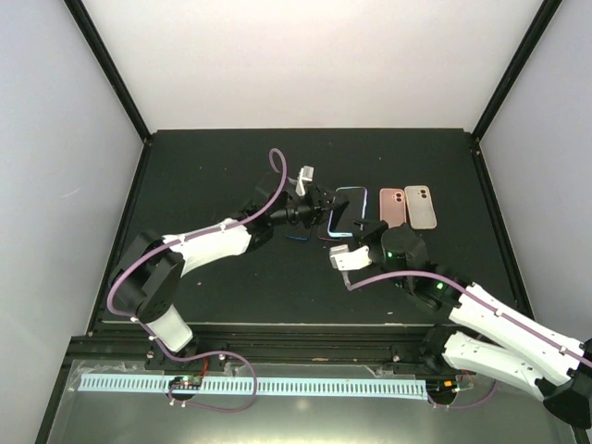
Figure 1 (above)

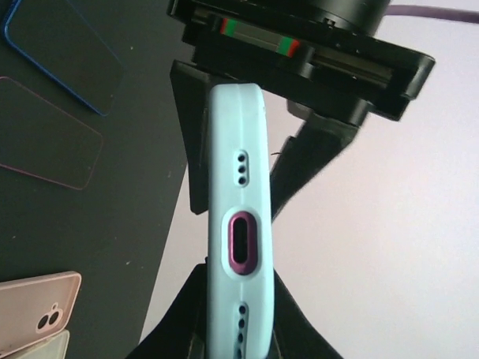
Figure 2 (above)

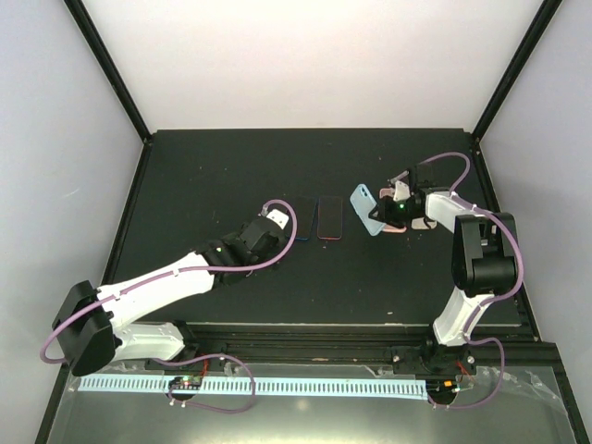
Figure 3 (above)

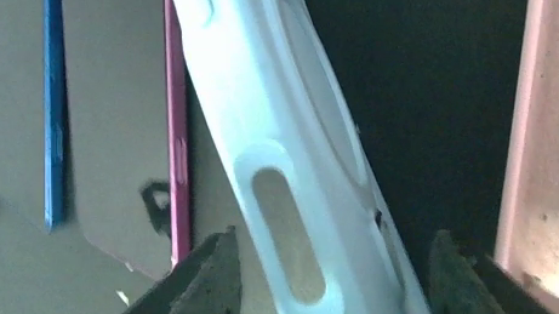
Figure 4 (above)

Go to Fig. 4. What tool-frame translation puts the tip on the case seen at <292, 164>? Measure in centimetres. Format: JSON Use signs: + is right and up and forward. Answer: {"right_cm": -0.8, "up_cm": 2.4, "forward_cm": -0.3}
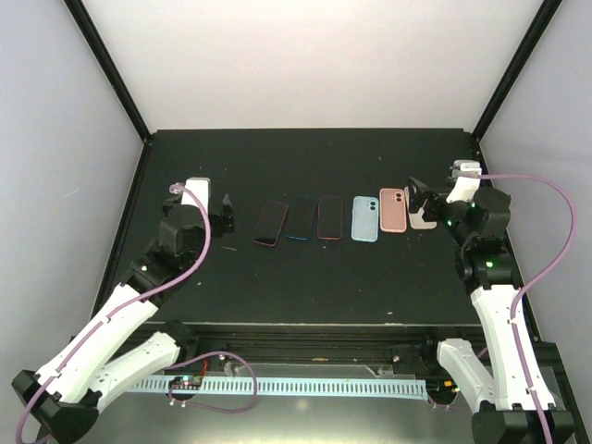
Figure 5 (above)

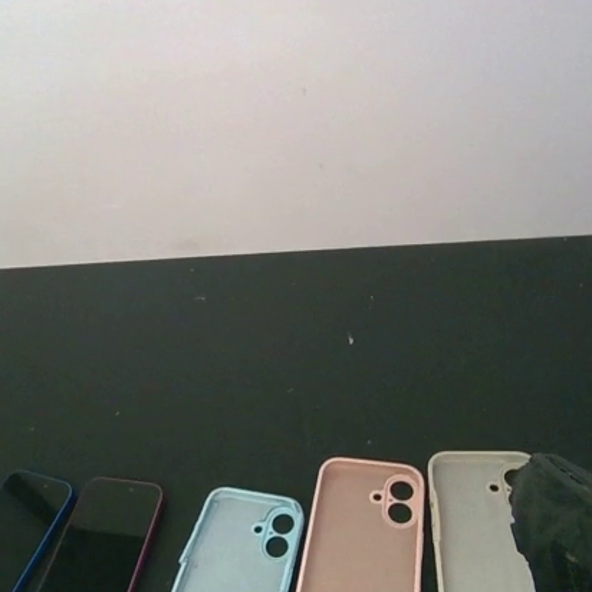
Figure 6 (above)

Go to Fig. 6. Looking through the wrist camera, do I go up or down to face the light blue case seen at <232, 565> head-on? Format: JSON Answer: {"answer": "down"}
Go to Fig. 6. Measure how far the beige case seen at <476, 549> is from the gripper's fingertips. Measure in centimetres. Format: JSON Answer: {"answer_cm": 33.5}
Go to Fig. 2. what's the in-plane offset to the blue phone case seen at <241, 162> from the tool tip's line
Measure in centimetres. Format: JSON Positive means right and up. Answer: {"right_cm": 0.1, "up_cm": 4.6}
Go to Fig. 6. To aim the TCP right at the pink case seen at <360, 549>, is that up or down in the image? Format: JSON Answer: {"answer": "down"}
